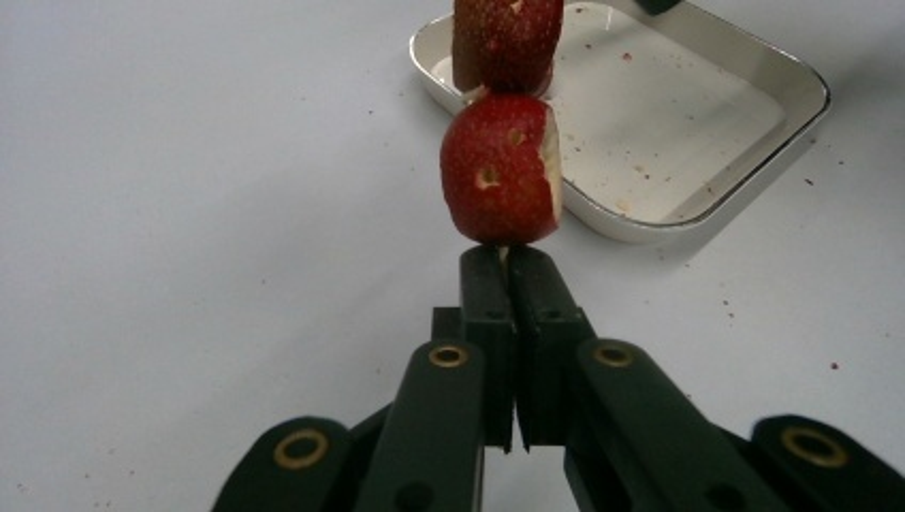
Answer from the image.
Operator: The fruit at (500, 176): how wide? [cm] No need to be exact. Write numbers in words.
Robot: two centimetres
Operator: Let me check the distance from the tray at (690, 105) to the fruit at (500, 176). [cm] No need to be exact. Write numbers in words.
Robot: eighteen centimetres
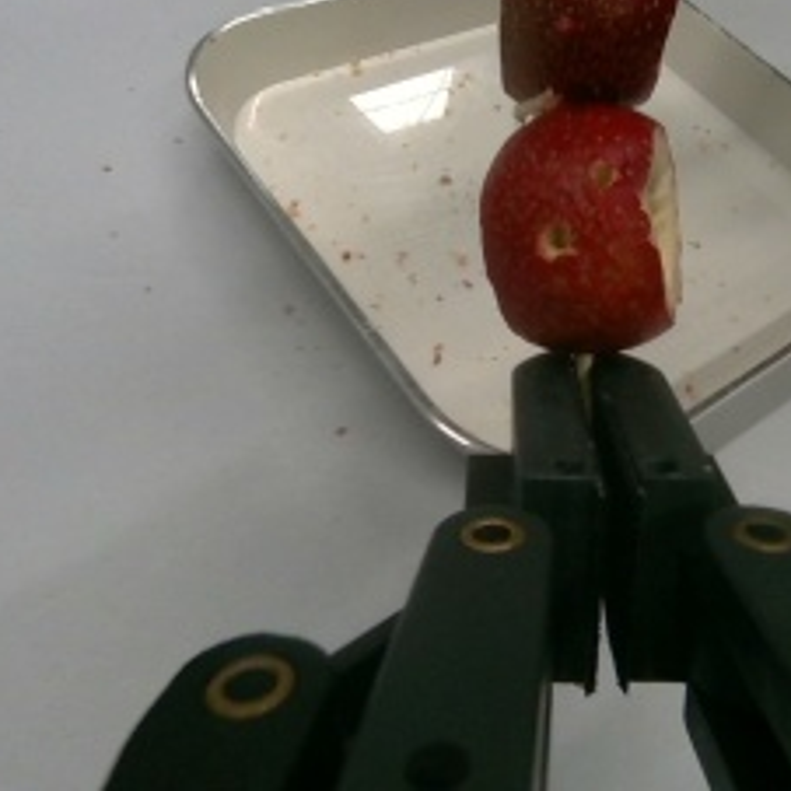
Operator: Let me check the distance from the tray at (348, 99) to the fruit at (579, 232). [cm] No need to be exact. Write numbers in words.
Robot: fourteen centimetres
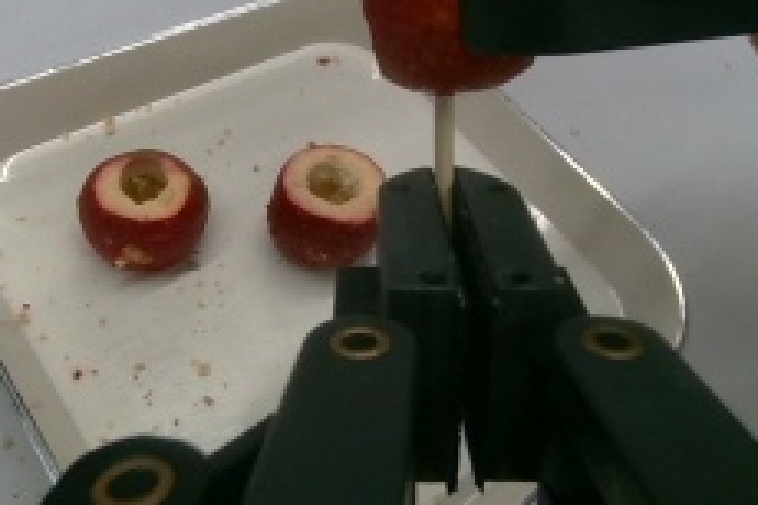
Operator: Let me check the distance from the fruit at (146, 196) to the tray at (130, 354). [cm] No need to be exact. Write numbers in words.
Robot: four centimetres
